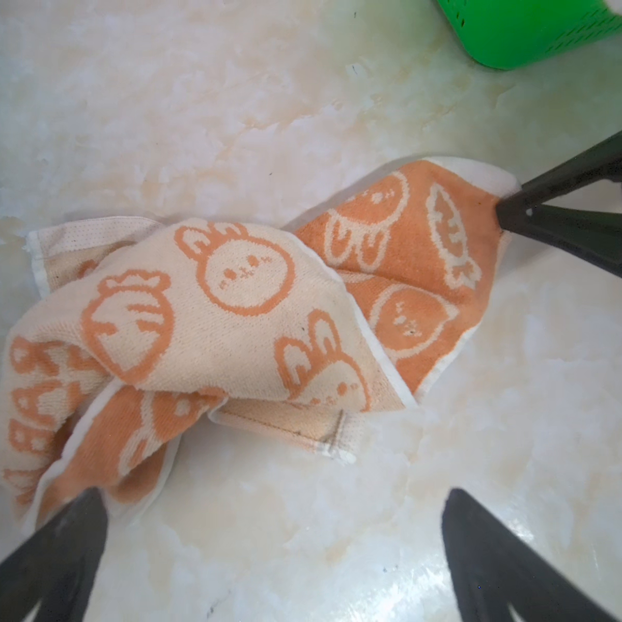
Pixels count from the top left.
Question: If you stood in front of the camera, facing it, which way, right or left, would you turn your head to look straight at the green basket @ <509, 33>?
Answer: left

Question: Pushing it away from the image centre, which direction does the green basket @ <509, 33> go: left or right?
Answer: right

